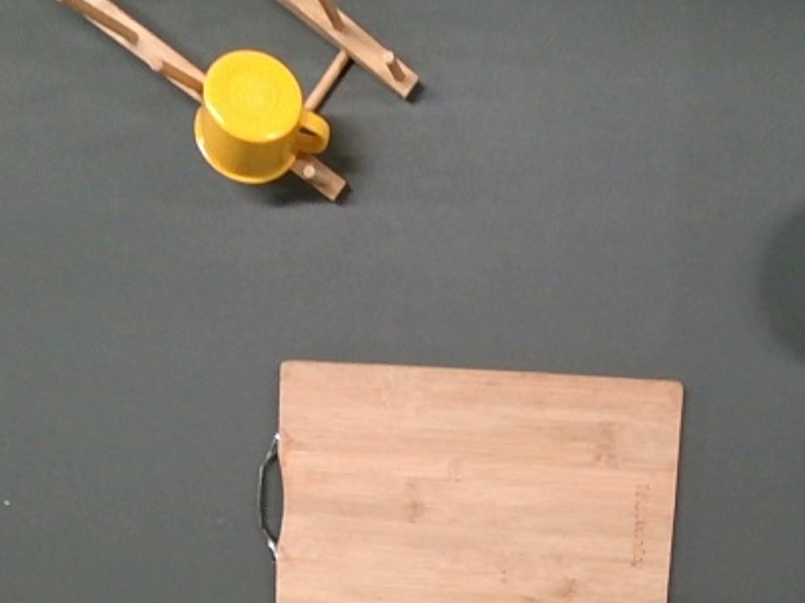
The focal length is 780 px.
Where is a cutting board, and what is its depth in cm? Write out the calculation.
Location: (476, 512)
Endpoints: (284, 501), (671, 525)
Apparent size = sqrt((671 - 284)^2 + (525 - 501)^2) = 388 px
Actual size: about 32.2 cm
Depth = focal length * actual size / apparent size = 780 * 32.2 / 388 = 64.7 cm
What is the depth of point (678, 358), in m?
0.627
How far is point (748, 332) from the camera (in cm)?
62.0
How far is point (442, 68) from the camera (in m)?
0.622
